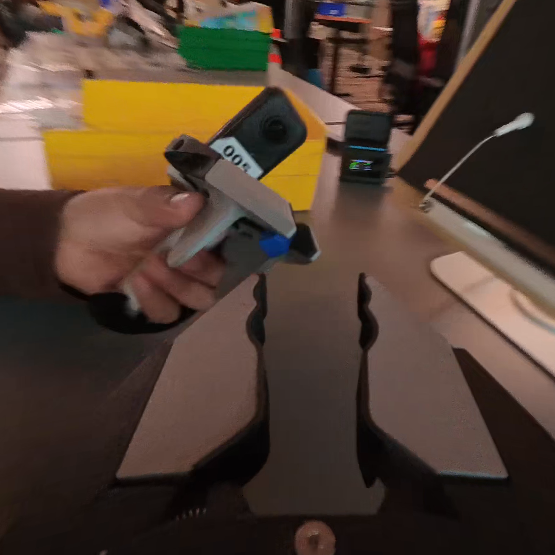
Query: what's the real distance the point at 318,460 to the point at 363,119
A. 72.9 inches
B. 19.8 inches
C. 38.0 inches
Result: B.
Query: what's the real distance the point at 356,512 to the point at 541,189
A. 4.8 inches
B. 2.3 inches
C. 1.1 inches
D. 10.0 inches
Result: D.
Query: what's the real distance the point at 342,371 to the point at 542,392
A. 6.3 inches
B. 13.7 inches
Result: A.
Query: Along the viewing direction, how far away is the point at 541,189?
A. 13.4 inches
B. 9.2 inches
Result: B.
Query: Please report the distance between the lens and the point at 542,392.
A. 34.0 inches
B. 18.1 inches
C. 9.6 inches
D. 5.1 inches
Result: C.
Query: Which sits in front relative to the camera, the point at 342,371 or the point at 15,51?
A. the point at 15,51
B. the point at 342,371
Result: B.
